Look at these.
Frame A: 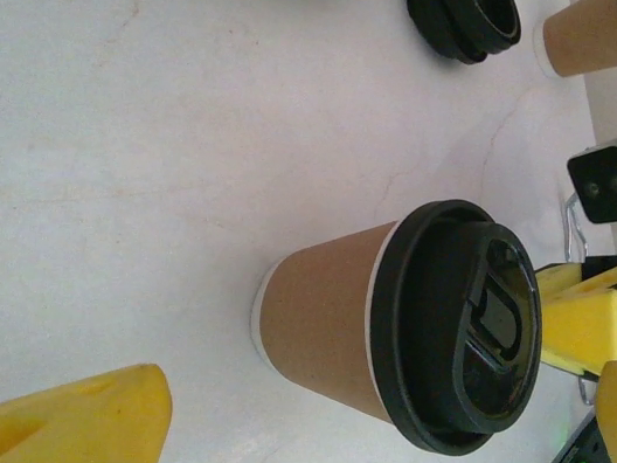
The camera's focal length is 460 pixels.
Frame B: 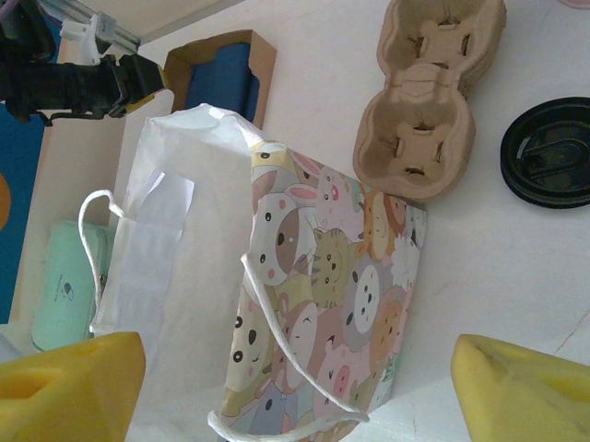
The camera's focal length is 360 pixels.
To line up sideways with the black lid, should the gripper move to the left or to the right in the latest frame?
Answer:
Right.
